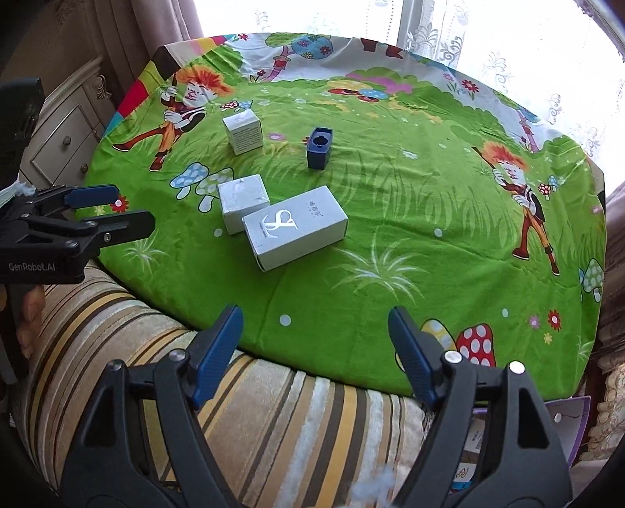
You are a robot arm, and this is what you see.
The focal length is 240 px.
What is the depth value of the striped cushion near (274,410)? Answer: 12.5 cm
I'm checking: point (200,193) further than 60 cm from the camera? Write 1 for yes and 0 for no. Answer: 0
For my depth test, please say which of point (409,62) and point (346,155) is the farther object. Answer: point (409,62)
How far away from the viewer does point (411,66) sit? Answer: 40.8 cm
Of point (306,170) and point (169,312), which one is farther from the camera? Answer: point (306,170)
Estimate depth: point (383,176). Answer: 27.3 cm
Could you work out the distance between the striped cushion near (274,410) and point (306,170)? Answer: 24.6 cm
